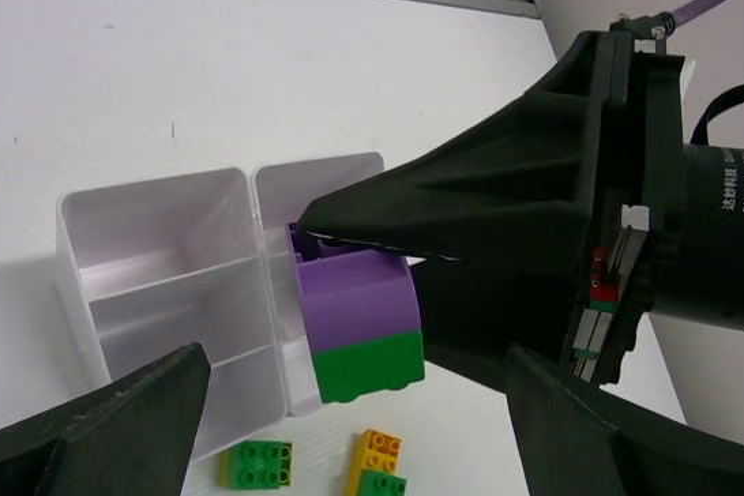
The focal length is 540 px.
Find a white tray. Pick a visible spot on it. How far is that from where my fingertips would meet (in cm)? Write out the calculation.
Where the fingertips would meet: pixel (352, 357), depth ≈ 14.9 cm
White tray: pixel (173, 262), depth ≈ 38.8 cm
Ahead = object depth − fingertip depth = 38.8 − 14.9 = 23.9 cm
Right of the fingertips ≈ -14.1 cm
Down from the fingertips ≈ -3.9 cm
Straight-line distance = √(ahead² + right² + down²) = √(23.9² + (-14.1)² + (-3.9)²) = 28.0 cm
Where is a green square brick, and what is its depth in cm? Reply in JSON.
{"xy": [379, 491], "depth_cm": 39.8}
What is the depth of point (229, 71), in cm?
45.5
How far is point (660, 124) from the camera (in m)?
0.153
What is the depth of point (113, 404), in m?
0.100
